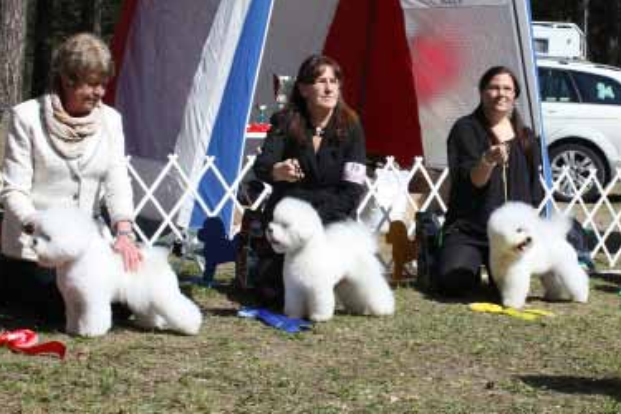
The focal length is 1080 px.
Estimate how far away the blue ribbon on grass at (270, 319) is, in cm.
494.5
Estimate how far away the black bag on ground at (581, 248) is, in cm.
678.1
